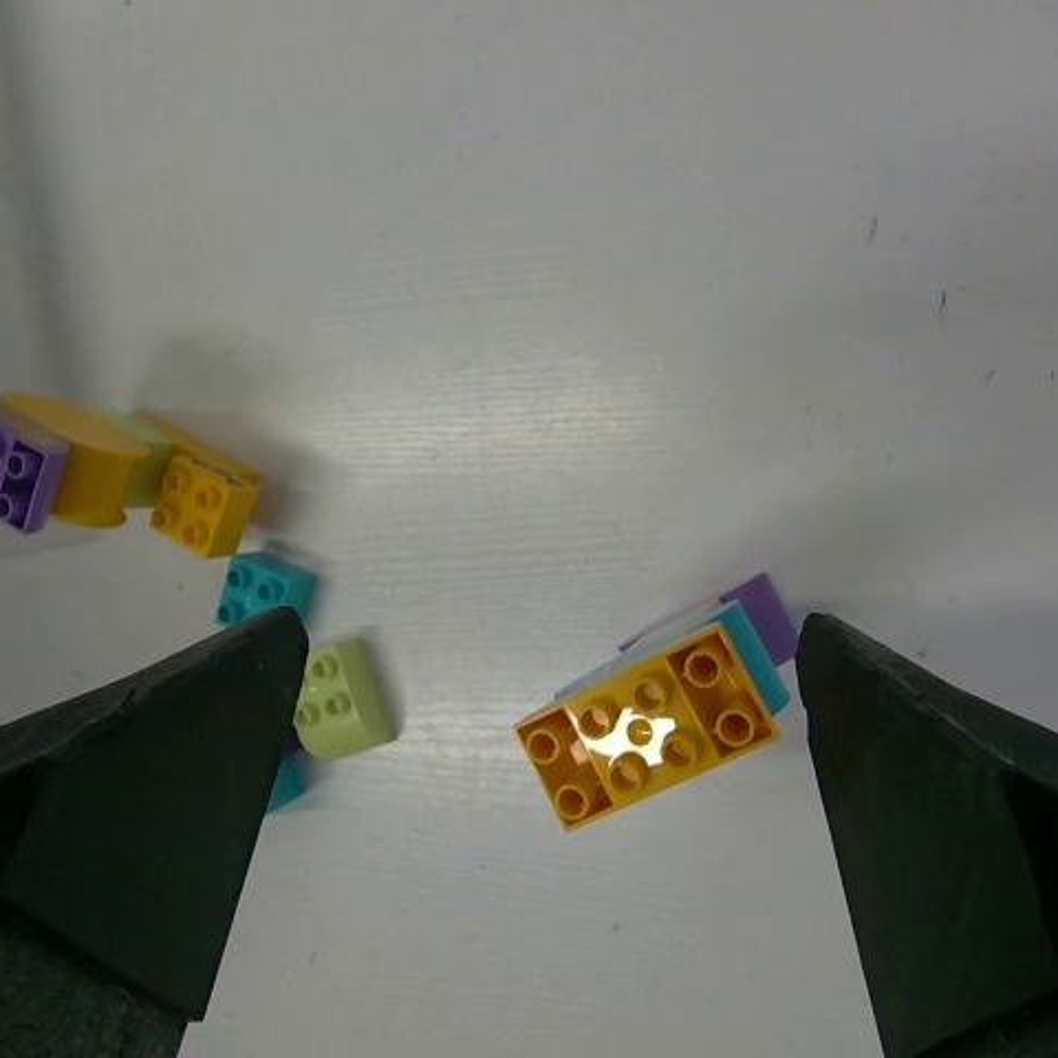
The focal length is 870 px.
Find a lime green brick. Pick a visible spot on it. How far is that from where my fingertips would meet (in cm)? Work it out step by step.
Where the fingertips would meet: pixel (545, 632), depth ≈ 14.9 cm
Lime green brick: pixel (342, 710), depth ≈ 35.3 cm
Forward = object depth − fingertip depth = 35.3 − 14.9 = 20.4 cm
Right of the fingertips ≈ -9.0 cm
Down from the fingertips ≈ 5.8 cm
Distance = √(forward² + right² + down²) = √(20.4² + (-9.0)² + 5.8²) = 23.0 cm
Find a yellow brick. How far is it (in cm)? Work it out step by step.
Location: (203, 505)
Edge pixels: (162, 492), (243, 526)
Span in the image = √((243 − 162)² + (526 − 492)²) = 88 px
Actual span ≈ 3.6 cm
Distance = focal length × actual span ÷ span in the image = 870 × 3.6 ÷ 88 = 35.6 cm
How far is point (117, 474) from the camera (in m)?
0.331
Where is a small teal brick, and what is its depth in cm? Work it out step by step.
Location: (263, 583)
Edge pixels: (224, 589), (316, 584)
Span in the image = √((316 − 224)² + (589 − 584)²) = 92 px
Actual span ≈ 3.8 cm
Distance = focal length × actual span ÷ span in the image = 870 × 3.8 ÷ 92 = 35.9 cm
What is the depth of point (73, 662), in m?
0.418
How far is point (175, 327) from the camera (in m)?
0.390
